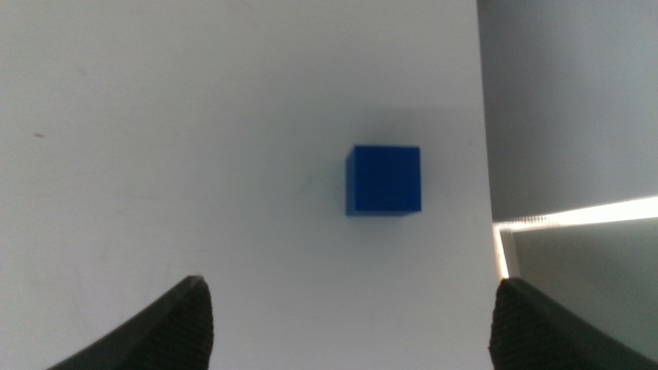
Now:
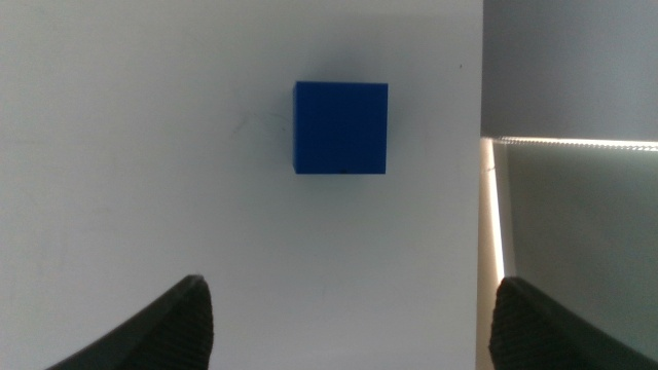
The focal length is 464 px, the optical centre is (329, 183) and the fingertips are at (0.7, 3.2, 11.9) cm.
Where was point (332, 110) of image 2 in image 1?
[381, 164]
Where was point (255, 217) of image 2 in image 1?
[315, 255]
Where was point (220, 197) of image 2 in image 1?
[288, 240]
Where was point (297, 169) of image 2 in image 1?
[355, 206]
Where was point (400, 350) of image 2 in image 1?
out of view
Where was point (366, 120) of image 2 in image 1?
[406, 171]
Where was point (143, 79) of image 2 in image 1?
[235, 151]
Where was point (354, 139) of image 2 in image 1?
[397, 184]
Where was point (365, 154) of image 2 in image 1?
[405, 195]
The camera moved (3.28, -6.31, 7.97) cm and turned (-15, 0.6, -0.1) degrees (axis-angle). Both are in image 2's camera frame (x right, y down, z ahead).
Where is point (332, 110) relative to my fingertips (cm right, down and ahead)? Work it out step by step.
Match in image 1: (381, 164)
Lens distortion: small
With the camera's turn undone = (381, 164) rotated by (15, -0.6, 0.1) degrees = (379, 38)
Shift in y = 38 − 110 = -72 px
Pixels from centre = 38 − 183 = -145 px
Depth = (focal length × move down − pixels from centre × move ahead) / shift = (464 × (-6.31) − (-145) × 7.97) / (-72) = (-2927.84 − (-1155.65)) / (-72) = -1772.19 / (-72) = 24.6 cm
Right of the camera = (x − centre x) × depth / focal length = (332 − 329) × 24.6 / 464 = 0.2 cm
Down from the camera = (y − centre y) × depth / focal length = (110 − 183) × 24.6 / 464 = -3.9 cm
From the fingertips = (right, down, depth) − fingertips = (0.2, -3.9, 24.6) − (0.7, 3.2, 11.9) = (-0.5, -7.1, 12.7) cm
Is that point where the fingertips would close? no
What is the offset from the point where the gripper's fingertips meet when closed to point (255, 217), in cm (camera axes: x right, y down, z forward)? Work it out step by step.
Match in image 1: (315, 255)
Lens distortion: small
With the camera's turn undone = (315, 255) rotated by (15, -0.6, 0.1) degrees = (310, 133)
Shift in y = 133 − 217 = -84 px
Pixels from centre = 133 − 183 = -50 px
Depth = (focal length × move down − pixels from centre × move ahead) / shift = (464 × (-6.31) − (-50) × 7.97) / (-84) = (-2927.84 − (-398.5)) / (-84) = -2529.34 / (-84) = 30.1 cm
Right of the camera = (x − centre x) × depth / focal length = (255 − 329) × 30.1 / 464 = -4.8 cm
Down from the camera = (y − centre y) × depth / focal length = (217 − 183) × 30.1 / 464 = 2.2 cm
From the fingertips = (right, down, depth) − fingertips = (-4.8, 2.2, 30.1) − (0.7, 3.2, 11.9) = (-5.5, -1.0, 18.2) cm
Is that point where the fingertips would close? no
